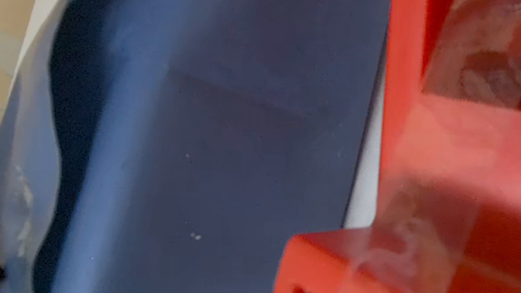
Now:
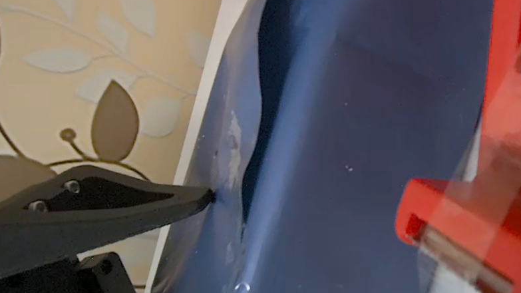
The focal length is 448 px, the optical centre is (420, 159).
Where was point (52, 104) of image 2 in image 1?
out of view
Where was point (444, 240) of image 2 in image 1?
out of view
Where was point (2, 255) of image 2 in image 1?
out of view
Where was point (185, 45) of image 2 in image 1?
out of view
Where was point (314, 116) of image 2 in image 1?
[159, 149]
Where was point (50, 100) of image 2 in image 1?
out of view
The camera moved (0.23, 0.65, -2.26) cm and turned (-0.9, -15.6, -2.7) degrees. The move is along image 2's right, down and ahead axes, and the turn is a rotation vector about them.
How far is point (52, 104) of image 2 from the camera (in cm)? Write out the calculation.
Same point in image 1: out of view, so can't triangulate
Depth by eye: about 63.4 cm
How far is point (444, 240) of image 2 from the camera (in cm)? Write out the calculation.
Same point in image 1: out of view, so can't triangulate
Depth by eye: about 9.3 cm
